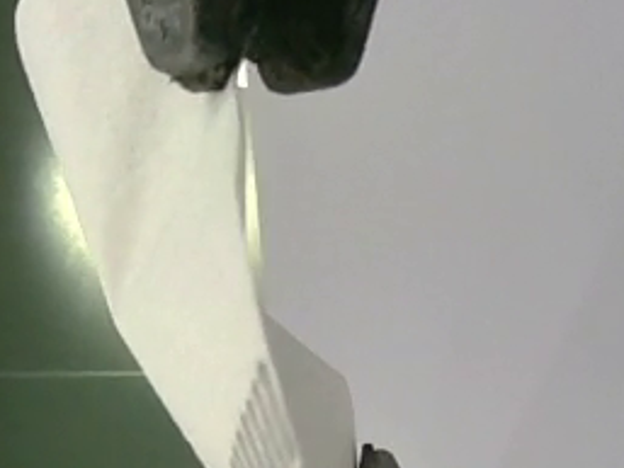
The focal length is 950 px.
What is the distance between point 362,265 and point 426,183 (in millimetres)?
92

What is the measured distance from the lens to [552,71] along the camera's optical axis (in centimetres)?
70.0

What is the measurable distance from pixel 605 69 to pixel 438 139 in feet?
0.467

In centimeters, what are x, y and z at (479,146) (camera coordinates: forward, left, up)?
(73.8, -12.9, 6.6)

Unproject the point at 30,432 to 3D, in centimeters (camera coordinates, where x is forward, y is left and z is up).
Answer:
(219.3, 64.8, -46.1)

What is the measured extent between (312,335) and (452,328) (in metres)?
0.145

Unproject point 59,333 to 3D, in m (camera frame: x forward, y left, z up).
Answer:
(2.113, 0.552, -0.222)

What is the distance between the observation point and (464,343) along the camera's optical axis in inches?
29.55

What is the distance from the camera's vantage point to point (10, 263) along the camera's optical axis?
7.216 feet

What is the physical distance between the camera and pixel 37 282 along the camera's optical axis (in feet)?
7.053

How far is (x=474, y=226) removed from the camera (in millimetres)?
743

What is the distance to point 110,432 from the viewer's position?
2031mm

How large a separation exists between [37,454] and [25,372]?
7.59 inches

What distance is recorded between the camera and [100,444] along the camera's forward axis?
2.055 m

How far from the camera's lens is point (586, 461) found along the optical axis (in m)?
0.689

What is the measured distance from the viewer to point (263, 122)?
0.865 metres
